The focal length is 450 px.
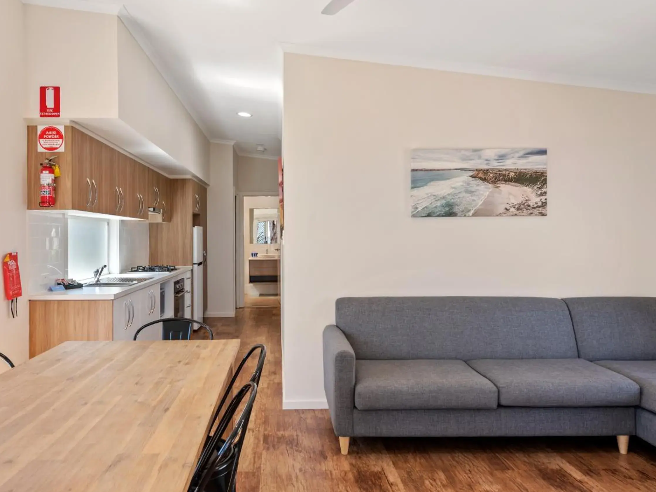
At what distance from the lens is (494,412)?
275cm

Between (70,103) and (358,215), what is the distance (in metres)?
2.20

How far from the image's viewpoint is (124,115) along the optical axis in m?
3.05

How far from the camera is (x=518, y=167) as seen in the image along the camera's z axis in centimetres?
357

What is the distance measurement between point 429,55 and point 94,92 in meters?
2.42

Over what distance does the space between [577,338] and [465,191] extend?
50.9 inches

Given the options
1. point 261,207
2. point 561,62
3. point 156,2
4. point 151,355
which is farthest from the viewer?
point 261,207

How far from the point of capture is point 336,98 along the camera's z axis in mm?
3417

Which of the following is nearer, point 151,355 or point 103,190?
point 151,355

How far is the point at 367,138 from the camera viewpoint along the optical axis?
11.3ft

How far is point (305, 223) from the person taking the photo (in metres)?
3.39

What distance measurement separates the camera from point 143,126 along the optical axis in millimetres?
3501

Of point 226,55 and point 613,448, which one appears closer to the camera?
point 613,448

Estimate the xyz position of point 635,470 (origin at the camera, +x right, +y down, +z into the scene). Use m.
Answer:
(1.66, 1.22, 2.66)

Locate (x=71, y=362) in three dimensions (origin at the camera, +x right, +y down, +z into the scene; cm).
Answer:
(-114, 52, 191)

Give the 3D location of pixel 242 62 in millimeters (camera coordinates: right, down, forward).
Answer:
(-741, -1592, 3782)

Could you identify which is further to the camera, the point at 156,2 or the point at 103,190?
the point at 103,190

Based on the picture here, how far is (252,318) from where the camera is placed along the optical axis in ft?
23.3

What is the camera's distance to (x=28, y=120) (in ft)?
9.52

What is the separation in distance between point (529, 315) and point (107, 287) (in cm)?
330

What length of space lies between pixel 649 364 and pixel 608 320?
37 centimetres

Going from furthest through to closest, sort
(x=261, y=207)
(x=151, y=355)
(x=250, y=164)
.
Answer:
(x=261, y=207) → (x=250, y=164) → (x=151, y=355)

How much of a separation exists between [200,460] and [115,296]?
2.16 meters
